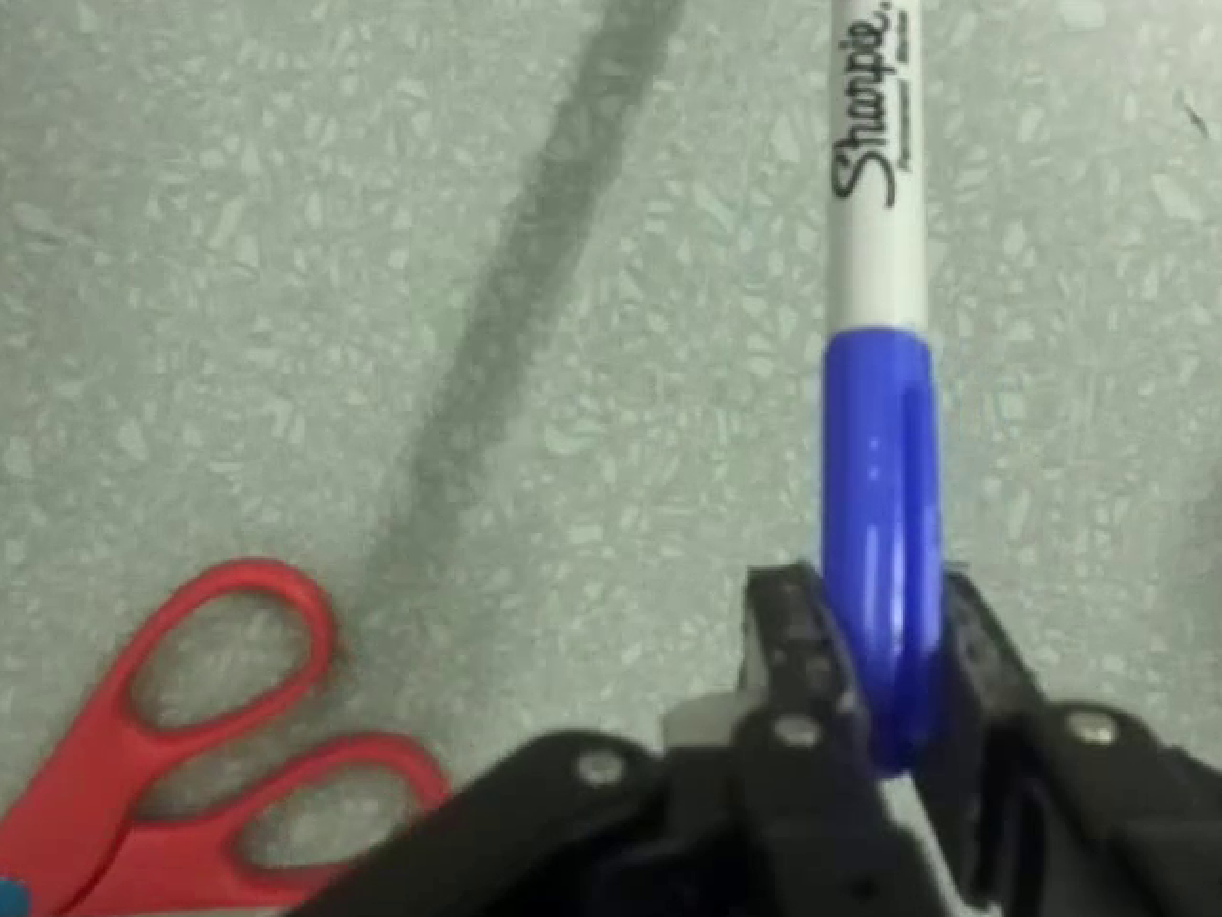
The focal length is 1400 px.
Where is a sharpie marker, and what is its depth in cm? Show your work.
Position in the image: (875, 360)
Opposite edges: (829, 286), (927, 286)
Size in pixels = 927 - 829 = 98 px
Physical size ~ 1.1 cm
Distance from the camera = focal length * physical size / size in pixels = 1400 * 1.1 / 98 = 15.7 cm
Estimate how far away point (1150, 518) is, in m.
0.262
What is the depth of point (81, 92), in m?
0.245
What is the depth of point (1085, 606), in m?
0.267
